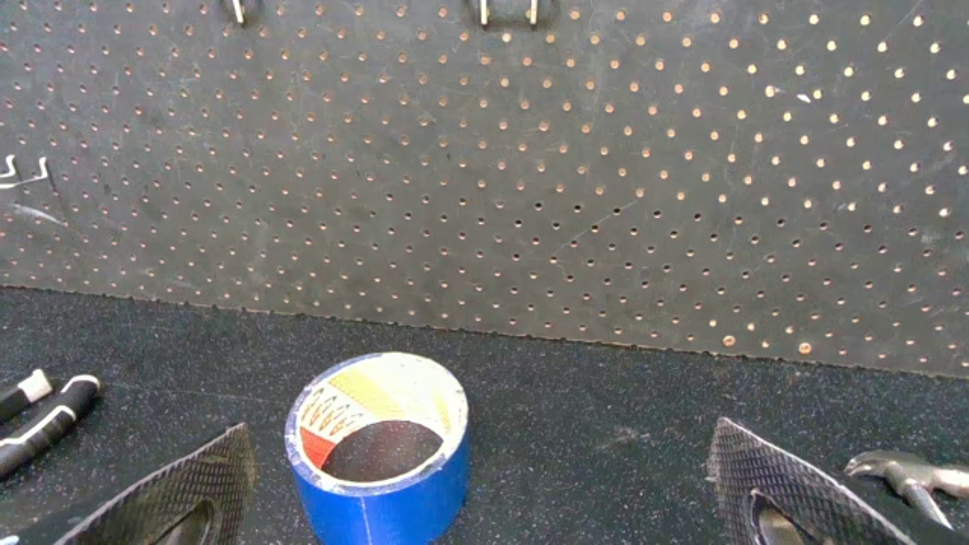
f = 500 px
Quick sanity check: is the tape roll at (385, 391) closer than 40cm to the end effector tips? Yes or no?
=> yes
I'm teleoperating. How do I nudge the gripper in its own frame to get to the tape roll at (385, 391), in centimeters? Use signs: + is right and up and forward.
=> -5.9, -12.0, 14.6
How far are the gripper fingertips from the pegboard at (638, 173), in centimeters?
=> 25.5
